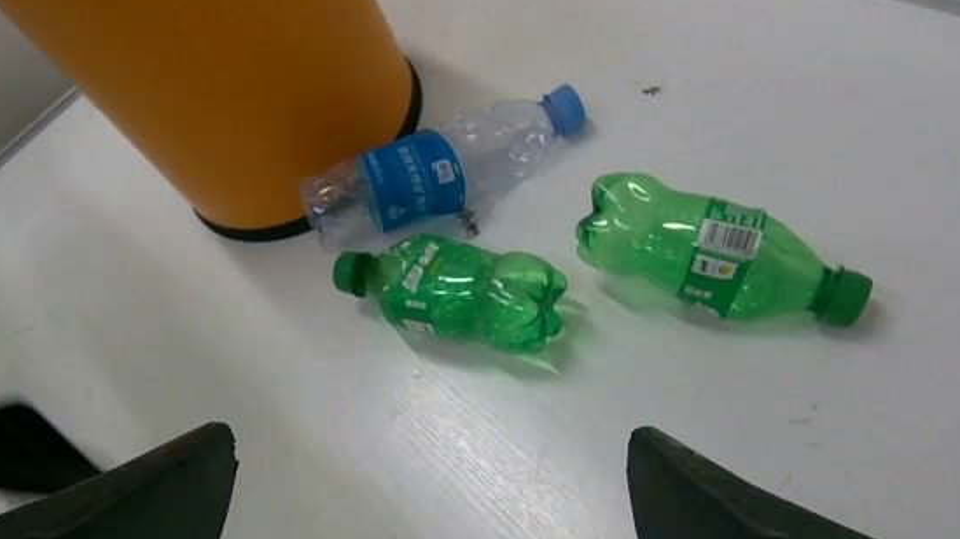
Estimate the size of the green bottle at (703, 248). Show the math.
Actual size ≈ 15.4 cm
Endpoints: (593, 205), (860, 310)
Size in the image = √((860 − 593)² + (310 − 205)²) = 287 px
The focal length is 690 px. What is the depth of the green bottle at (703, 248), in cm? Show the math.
Depth = focal length × actual size ÷ size in the image = 690 × 15.4 ÷ 287 = 37.0 cm
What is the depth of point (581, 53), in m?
0.551
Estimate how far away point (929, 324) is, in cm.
37.0
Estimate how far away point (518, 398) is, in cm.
42.8
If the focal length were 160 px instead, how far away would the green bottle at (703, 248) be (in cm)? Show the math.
Depth = focal length × actual size ÷ size in the image = 160 × 15.4 ÷ 287 = 8.6 cm
